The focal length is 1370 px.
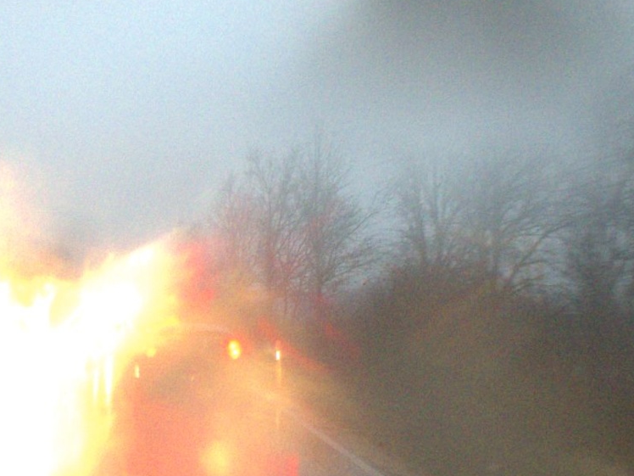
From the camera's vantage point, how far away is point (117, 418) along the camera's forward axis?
17.9 meters

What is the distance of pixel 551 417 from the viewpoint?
22507mm

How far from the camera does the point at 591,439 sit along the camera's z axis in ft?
64.1

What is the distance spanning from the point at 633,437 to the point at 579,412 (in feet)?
10.4

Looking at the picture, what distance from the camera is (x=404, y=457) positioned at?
52.1 feet

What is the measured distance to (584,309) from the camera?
19.0 meters

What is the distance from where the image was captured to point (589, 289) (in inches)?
775

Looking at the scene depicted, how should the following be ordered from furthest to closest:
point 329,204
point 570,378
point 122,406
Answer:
1. point 329,204
2. point 570,378
3. point 122,406

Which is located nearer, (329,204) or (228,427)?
(228,427)

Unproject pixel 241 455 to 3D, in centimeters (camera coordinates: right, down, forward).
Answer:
(-99, 272, 1787)

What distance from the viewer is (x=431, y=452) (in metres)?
16.5

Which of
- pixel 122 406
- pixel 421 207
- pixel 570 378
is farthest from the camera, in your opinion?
pixel 421 207

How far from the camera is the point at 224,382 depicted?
59.2 ft

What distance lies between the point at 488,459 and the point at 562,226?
5200 millimetres

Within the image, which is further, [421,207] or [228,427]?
[421,207]

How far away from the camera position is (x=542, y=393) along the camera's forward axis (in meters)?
22.5

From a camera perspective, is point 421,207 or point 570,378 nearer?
point 570,378

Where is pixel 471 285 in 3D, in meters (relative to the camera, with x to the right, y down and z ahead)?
(3.01, 0.89, 27.18)

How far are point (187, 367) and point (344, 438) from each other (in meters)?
2.31

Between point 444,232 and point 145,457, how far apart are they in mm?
11866

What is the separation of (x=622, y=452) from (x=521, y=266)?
1093 centimetres

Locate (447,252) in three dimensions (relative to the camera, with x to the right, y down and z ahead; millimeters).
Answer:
(2592, 283, 27821)

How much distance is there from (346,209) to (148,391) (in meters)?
33.2
